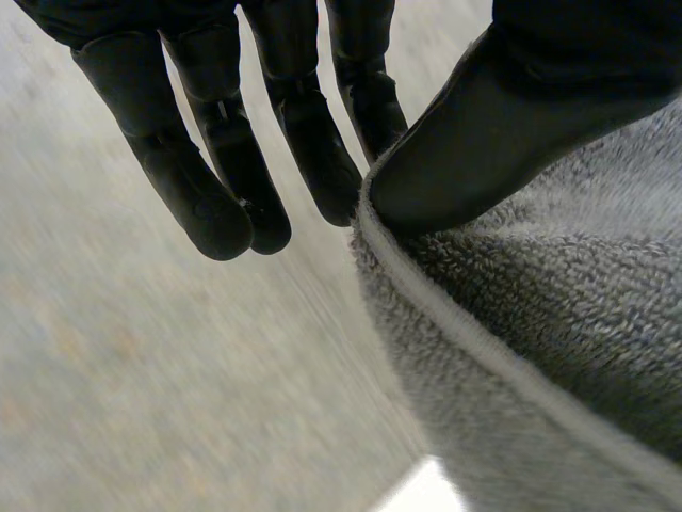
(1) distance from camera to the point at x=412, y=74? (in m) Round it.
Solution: 0.80 meters
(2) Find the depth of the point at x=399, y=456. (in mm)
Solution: 645 millimeters
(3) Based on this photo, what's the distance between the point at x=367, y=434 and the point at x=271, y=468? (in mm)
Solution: 150 millimeters
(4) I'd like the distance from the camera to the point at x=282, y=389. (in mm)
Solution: 607 millimeters
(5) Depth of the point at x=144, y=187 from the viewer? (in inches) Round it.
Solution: 23 inches
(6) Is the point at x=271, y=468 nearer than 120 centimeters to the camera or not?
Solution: yes
